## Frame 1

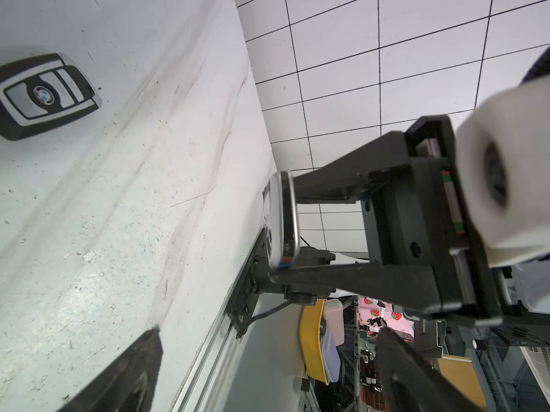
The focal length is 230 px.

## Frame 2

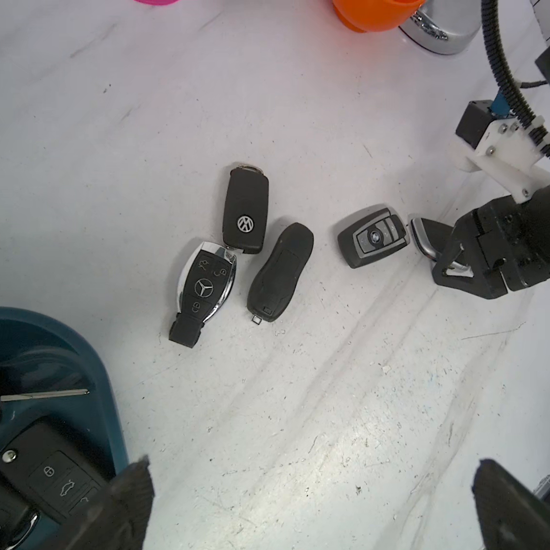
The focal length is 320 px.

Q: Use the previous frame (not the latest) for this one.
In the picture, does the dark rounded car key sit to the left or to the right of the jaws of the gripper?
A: left
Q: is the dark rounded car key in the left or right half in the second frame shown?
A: right
